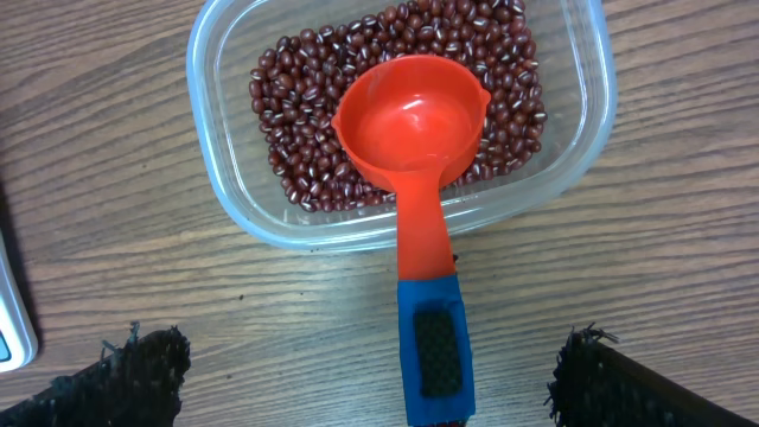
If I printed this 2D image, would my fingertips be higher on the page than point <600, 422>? yes
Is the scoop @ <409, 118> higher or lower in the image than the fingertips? higher
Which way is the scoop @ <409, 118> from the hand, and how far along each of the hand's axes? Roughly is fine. right: 2 cm / up: 4 cm / forward: 12 cm
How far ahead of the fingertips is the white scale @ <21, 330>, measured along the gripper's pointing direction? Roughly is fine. 11 cm
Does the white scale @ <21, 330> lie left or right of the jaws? left
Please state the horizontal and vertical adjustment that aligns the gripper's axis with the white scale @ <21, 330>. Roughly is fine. left: 22 cm / down: 10 cm
